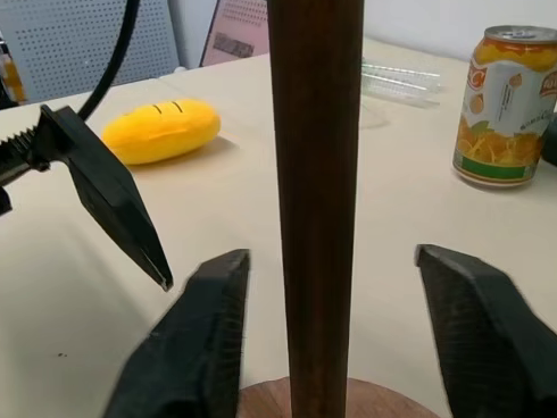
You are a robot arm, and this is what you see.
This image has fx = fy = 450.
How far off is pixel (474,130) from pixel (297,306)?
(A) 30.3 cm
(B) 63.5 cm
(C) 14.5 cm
A
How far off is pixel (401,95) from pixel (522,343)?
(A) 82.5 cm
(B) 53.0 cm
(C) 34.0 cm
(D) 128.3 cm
B
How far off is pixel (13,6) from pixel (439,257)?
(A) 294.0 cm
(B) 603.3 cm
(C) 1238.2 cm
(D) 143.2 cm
D
